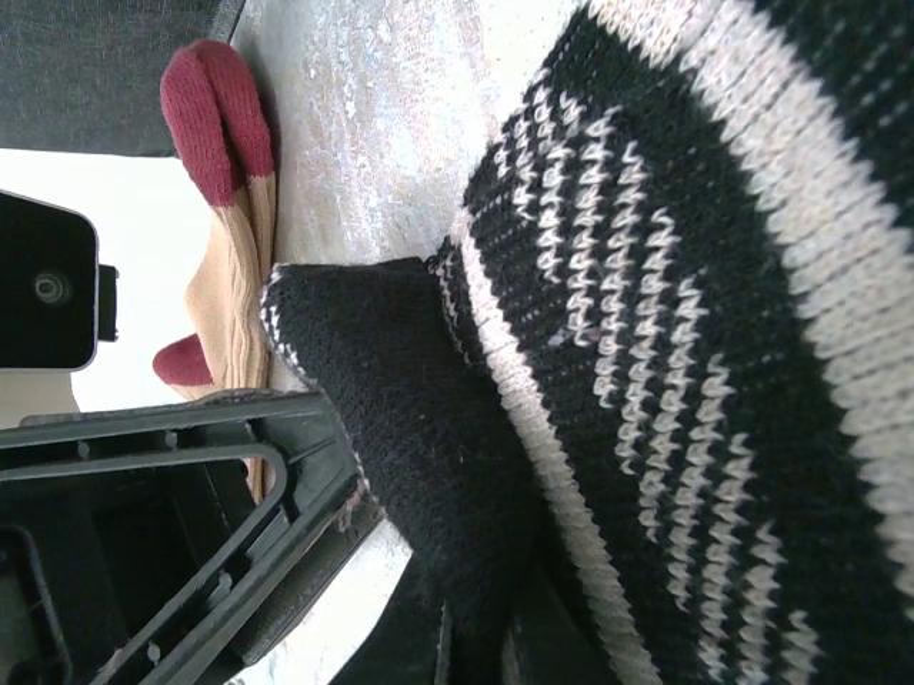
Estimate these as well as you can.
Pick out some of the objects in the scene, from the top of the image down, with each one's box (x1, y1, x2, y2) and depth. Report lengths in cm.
dark gray fabric: [0, 0, 243, 157]; 22.4 cm
beige red sock: [153, 40, 276, 400]; 17.7 cm

